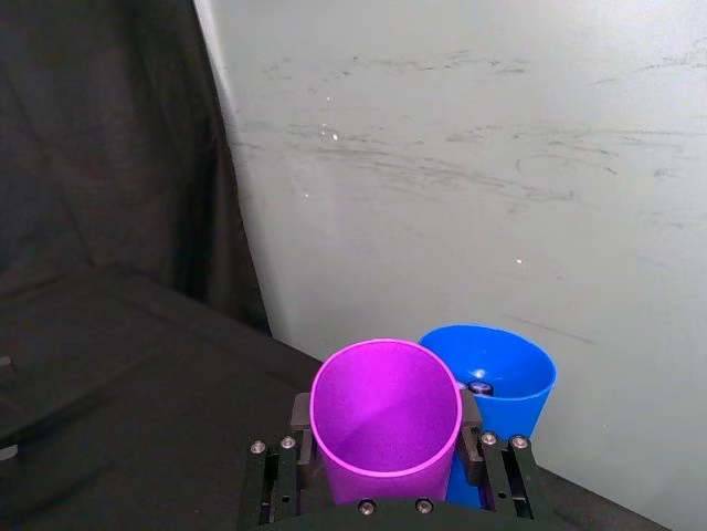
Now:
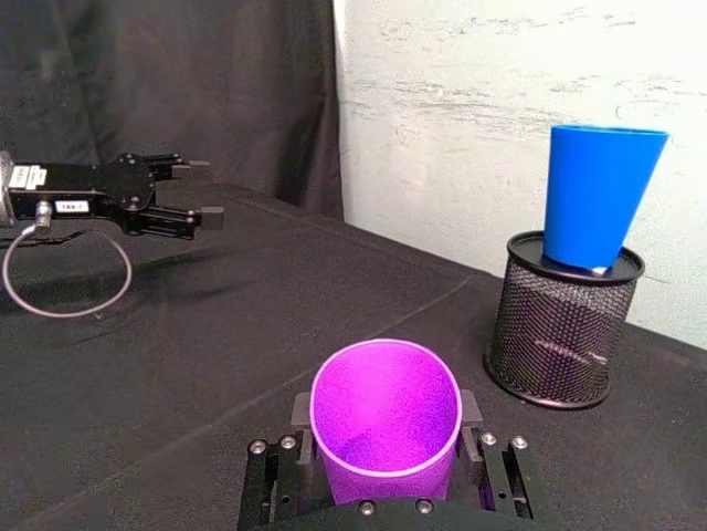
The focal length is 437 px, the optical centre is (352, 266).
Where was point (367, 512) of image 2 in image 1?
on the gripper
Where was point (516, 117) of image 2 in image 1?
[416, 167]
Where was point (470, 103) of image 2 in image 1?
[367, 150]
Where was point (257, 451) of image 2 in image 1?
on the gripper
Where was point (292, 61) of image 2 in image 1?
[166, 113]
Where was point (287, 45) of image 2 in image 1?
[157, 97]
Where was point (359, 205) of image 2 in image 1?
[275, 251]
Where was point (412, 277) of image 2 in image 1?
hidden
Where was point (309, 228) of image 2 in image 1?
[196, 339]
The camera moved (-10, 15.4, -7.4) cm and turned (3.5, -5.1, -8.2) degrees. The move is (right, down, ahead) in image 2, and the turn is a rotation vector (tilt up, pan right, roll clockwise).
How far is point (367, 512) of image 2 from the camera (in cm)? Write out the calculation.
Match in image 1: it moves with the camera, so can't triangulate
Estimated depth ≈ 10.6 cm
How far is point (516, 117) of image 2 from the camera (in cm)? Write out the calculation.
Match in image 1: (416, 167)
Lens distortion: small
With the camera's turn undone = (416, 167) rotated by (-3.5, 5.1, 8.2) degrees = (467, 206)
Shift in y = 206 − 117 = 89 px
Pixels from centre = 206 − 266 = -60 px
Depth = (focal length × move down − pixels from centre × move ahead) ÷ shift = (437 × 15.4 − (-60) × (-7.4)) ÷ 89 = (6729.8 − 444) ÷ 89 = 6285.8 ÷ 89 = 70.6 cm
